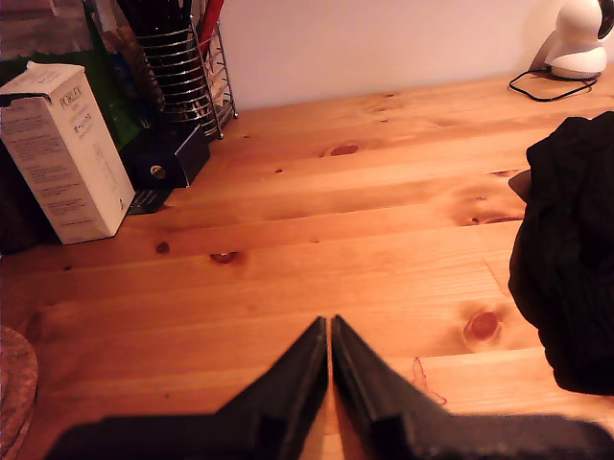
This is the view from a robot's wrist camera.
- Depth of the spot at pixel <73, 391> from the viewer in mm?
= 306
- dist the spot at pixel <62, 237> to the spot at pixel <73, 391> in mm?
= 220
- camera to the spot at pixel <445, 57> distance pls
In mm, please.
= 734
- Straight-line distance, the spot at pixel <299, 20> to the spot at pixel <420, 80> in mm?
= 228
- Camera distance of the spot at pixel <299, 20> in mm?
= 696
